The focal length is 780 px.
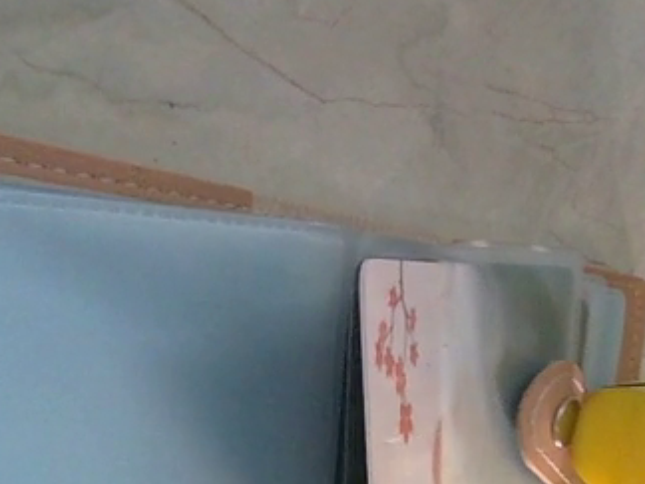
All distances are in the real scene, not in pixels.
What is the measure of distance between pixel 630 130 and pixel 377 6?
0.069 meters

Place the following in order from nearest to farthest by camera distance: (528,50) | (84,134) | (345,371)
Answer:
(84,134) < (345,371) < (528,50)

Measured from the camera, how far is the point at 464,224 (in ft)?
0.470

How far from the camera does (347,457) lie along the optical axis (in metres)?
0.122

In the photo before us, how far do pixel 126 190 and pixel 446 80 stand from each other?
62mm

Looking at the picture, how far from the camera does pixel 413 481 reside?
12.3 cm

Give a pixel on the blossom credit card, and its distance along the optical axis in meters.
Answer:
(444, 429), 0.129 meters

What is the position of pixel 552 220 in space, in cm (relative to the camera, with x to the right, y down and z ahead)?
(4.6, -0.4, 15.6)

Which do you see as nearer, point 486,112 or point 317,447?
point 317,447

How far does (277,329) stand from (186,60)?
0.041 m

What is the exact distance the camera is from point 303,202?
12.5cm

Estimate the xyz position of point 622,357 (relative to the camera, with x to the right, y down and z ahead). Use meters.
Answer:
(0.065, 0.025, 0.164)

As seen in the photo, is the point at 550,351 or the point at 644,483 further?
the point at 550,351

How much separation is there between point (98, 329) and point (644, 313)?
0.394 feet

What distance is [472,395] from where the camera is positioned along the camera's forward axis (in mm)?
135

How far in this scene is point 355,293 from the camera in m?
0.126

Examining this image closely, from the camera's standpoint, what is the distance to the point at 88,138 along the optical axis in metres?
0.108

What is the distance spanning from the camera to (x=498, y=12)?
147mm
